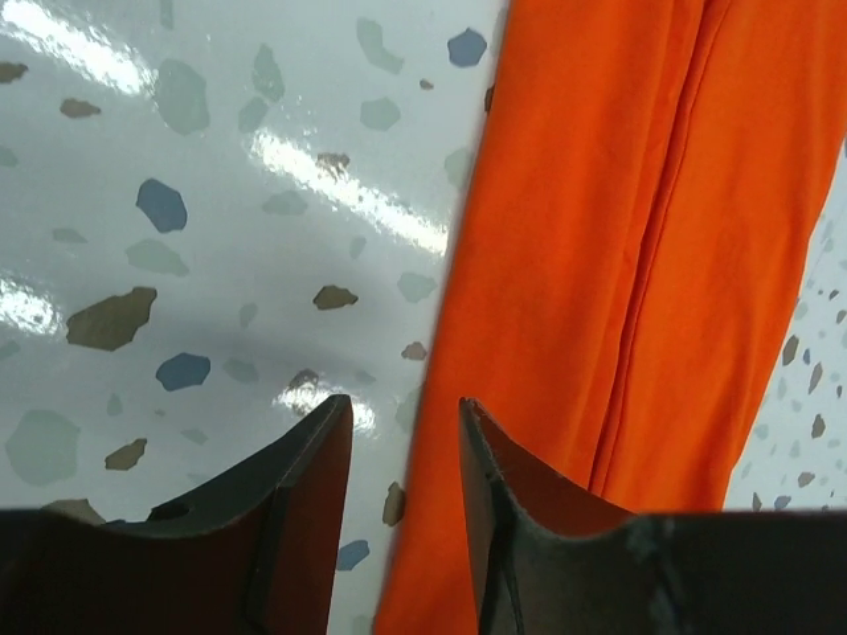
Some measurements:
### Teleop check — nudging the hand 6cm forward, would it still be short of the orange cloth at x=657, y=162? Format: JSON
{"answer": true}

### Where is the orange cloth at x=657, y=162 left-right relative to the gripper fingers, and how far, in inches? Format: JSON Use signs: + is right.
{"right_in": 4.1}

